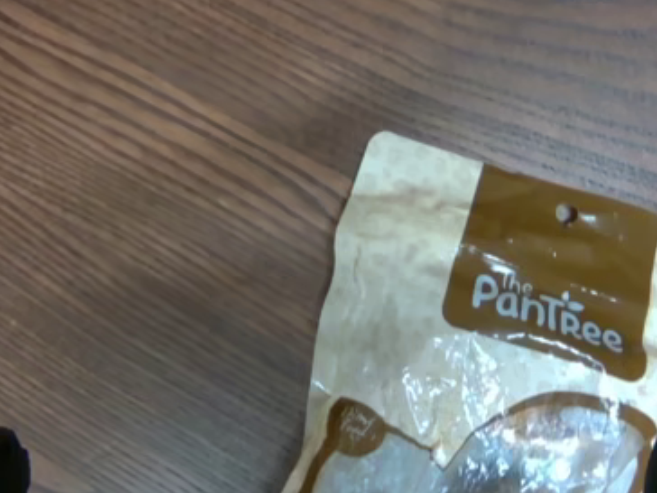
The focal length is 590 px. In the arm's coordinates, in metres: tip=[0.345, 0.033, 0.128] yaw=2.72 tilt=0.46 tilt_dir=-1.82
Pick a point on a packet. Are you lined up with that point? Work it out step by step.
Packet: at (547, 318)
Going straight down, the gripper lands at: (350, 349)
Offset right in the picture ~ 0.067 m
Offset up in the picture ~ 0.014 m
Picture right, in the arm's axes = (cos(yaw), sin(yaw)) = (cos(2.72), sin(2.72)) = (-0.912, 0.409)
Picture up, in the arm's axes = (-sin(yaw), cos(yaw)) = (-0.409, -0.912)
Move = offset right * picture right + offset up * picture up = 0.067 * (-0.912, 0.409) + 0.014 * (-0.409, -0.912) = (-0.067, 0.015) m
Goal = tip + move = (0.345, 0.033) + (-0.067, 0.015) = (0.278, 0.048) m
Distance to move = sqrt((-0.067)**2 + 0.015**2) = 0.069 m
Lined up (within 0.02 m)? 0.069 >= 0.02, so no
